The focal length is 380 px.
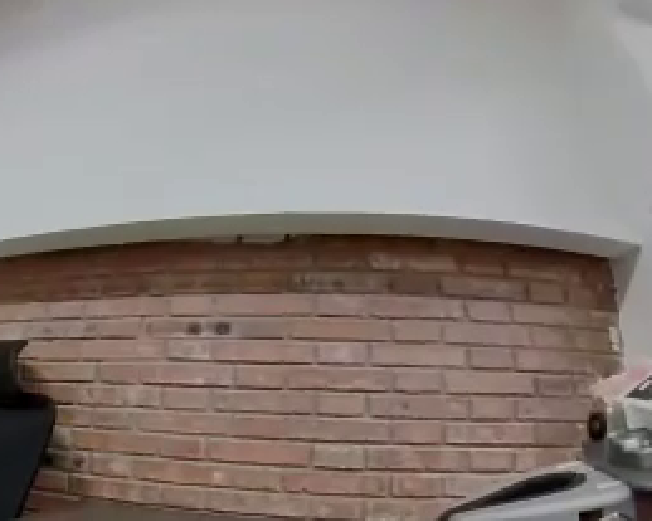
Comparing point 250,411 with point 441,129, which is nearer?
point 250,411

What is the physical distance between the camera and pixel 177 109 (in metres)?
1.00

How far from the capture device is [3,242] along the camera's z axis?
2.722ft

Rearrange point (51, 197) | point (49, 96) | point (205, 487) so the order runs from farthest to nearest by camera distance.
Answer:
point (49, 96), point (51, 197), point (205, 487)

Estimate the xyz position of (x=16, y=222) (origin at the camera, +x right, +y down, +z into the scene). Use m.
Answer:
(-0.809, -0.158, 0.837)

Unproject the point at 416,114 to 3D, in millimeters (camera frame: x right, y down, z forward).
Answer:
(239, -377, 1042)

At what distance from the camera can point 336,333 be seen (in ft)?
3.01

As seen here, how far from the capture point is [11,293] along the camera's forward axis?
88.6cm

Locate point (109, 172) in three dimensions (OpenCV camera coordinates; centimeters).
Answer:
(-53.8, -25.8, 90.9)

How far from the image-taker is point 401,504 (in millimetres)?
765

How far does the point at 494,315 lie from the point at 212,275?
71.7cm

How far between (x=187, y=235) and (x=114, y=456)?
0.59m

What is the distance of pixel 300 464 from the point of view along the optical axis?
779 millimetres

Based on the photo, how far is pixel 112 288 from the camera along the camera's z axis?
0.92m

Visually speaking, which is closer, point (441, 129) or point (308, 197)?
point (308, 197)

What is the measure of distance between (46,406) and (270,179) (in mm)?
751

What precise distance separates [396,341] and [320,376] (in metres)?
0.20

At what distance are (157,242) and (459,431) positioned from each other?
90.1cm

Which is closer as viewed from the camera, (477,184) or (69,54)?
(477,184)

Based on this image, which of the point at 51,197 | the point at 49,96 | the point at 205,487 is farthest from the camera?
the point at 49,96

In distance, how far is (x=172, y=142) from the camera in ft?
3.13

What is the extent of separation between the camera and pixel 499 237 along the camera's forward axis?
39.08 inches

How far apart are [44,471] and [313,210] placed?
0.95 m
